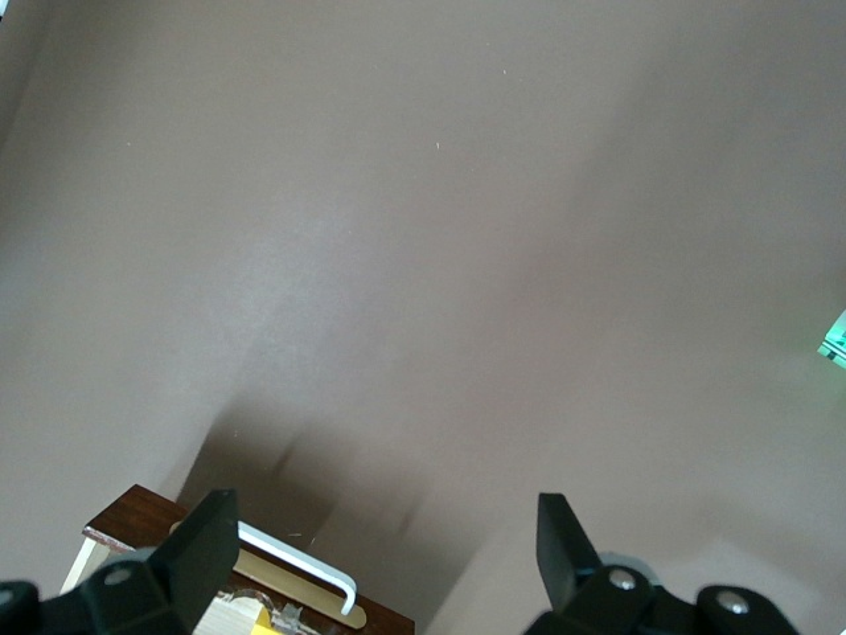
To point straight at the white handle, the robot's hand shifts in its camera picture down.
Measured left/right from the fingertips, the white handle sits 9.7 centimetres to the left.
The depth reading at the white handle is 48.6 centimetres.
